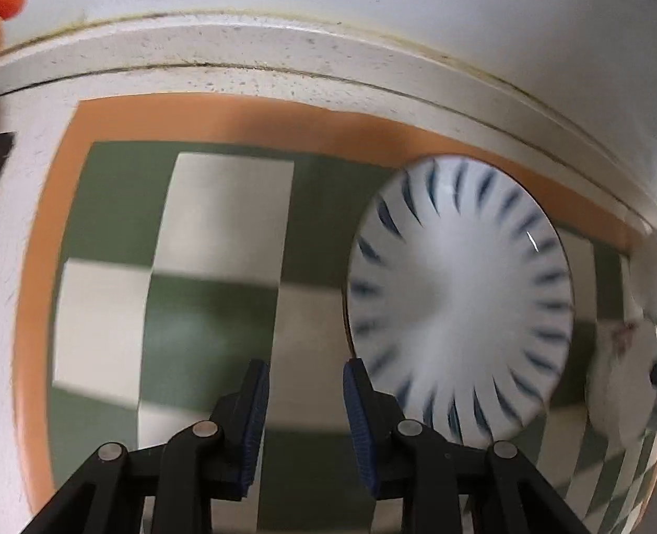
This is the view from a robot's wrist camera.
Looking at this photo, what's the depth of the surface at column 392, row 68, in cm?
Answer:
20.2
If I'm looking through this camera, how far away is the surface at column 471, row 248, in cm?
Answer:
20.2
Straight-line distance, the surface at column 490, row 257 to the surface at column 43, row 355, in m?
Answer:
0.303
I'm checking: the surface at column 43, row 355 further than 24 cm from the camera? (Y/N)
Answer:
N.
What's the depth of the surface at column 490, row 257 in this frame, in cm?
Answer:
20.4
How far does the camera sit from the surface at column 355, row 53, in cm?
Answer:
19.2
